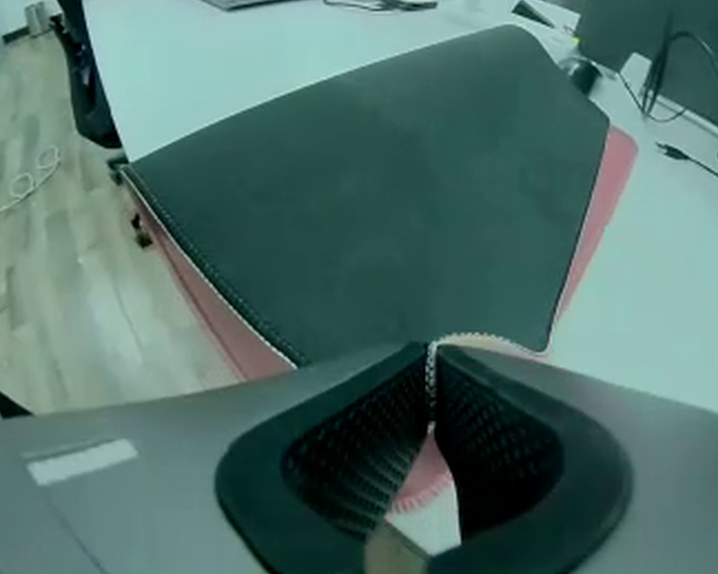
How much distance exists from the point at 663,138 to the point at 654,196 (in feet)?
0.463

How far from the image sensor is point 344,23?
386mm

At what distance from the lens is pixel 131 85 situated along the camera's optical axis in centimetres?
28.0

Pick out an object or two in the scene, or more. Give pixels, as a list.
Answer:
- mat (382, 178)

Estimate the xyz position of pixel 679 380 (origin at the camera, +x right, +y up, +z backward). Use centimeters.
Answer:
(17.5, -6.8, -14.4)

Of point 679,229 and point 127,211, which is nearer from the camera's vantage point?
point 679,229

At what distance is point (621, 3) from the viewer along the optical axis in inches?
10.03

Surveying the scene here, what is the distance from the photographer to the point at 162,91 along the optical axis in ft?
0.901

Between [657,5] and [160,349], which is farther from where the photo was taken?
[160,349]

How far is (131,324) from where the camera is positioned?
948 mm

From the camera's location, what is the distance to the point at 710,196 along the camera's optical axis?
21.6cm

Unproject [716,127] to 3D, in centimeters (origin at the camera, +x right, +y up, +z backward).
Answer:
(51.5, 19.3, -27.3)

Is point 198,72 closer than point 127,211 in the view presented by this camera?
Yes

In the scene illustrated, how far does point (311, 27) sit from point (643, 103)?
486 mm

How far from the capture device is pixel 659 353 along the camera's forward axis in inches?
6.06

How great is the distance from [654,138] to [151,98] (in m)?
0.545

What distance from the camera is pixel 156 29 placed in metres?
0.361

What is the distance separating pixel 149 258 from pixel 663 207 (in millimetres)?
1274
